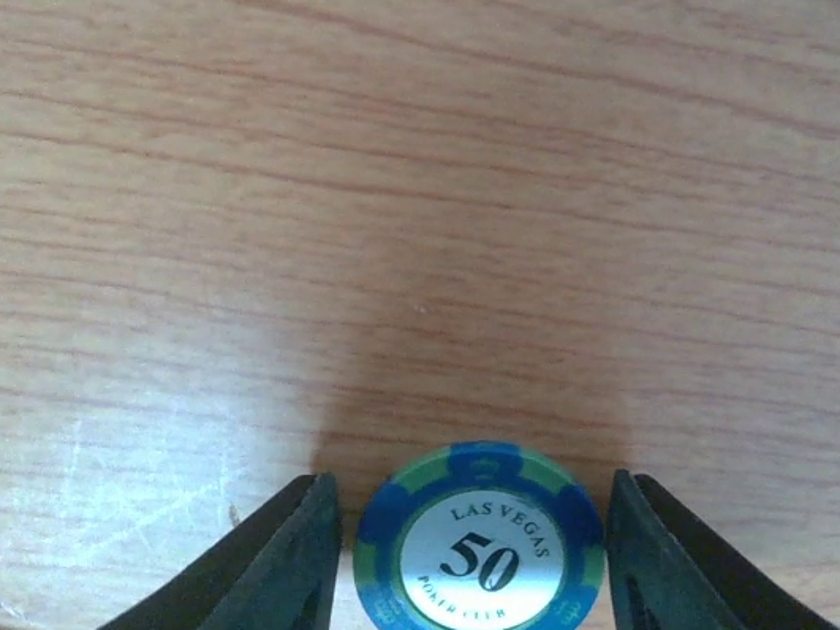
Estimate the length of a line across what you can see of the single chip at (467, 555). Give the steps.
Physical size ≈ 3.8 cm
Edge pixels: (353, 555), (603, 555)
Apparent size = 603 − 353 = 250 px
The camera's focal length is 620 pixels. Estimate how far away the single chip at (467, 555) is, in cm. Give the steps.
Depth = focal length × physical size ÷ apparent size = 620 × 3.8 ÷ 250 = 9.4 cm
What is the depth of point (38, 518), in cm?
9.6
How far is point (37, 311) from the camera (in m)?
0.09
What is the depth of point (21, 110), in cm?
8.3
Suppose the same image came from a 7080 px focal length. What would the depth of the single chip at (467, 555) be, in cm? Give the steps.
Depth = focal length × physical size ÷ apparent size = 7080 × 3.8 ÷ 250 = 107.6 cm
